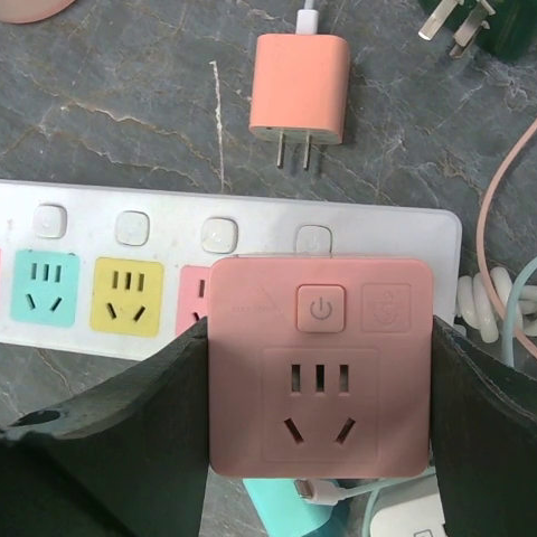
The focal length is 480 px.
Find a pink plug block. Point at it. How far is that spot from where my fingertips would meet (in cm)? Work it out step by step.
Where the fingertips would meet: at (322, 326), depth ≈ 14.9 cm
Pink plug block: at (320, 321), depth ≈ 12.4 cm
Ahead = object depth − fingertip depth = 12.4 − 14.9 = -2.5 cm
Right of the fingertips ≈ 0.0 cm
Down from the fingertips ≈ -0.4 cm
Distance = √(ahead² + right² + down²) = √((-2.5)² + 0.0² + (-0.4)²) = 2.5 cm
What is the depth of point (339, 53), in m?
0.21
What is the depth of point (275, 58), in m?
0.21
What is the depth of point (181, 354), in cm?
10.9
